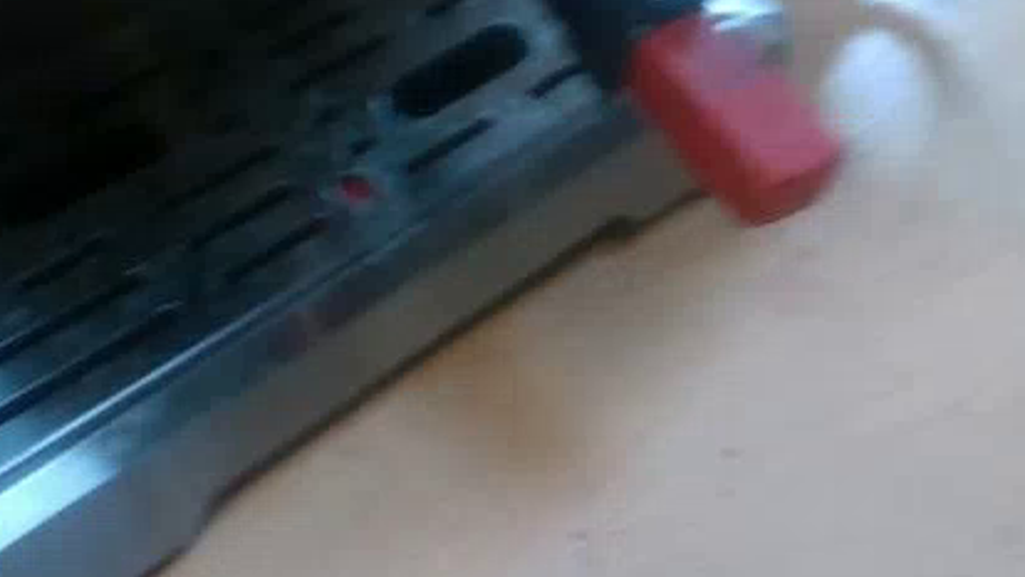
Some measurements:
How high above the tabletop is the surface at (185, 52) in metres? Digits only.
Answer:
0.056
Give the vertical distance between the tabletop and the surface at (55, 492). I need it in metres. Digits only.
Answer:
0.054
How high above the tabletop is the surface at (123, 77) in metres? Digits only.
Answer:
0.056
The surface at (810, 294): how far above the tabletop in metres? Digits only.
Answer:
0.000
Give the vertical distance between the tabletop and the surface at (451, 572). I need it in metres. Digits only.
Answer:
0.000
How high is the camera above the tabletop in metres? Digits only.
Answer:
0.361
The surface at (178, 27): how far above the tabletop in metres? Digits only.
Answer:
0.057
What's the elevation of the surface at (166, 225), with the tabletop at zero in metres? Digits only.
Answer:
0.056
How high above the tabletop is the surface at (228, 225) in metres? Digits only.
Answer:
0.056
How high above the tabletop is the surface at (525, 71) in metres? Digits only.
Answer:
0.055
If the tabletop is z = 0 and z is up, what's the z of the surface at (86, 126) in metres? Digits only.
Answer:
0.056
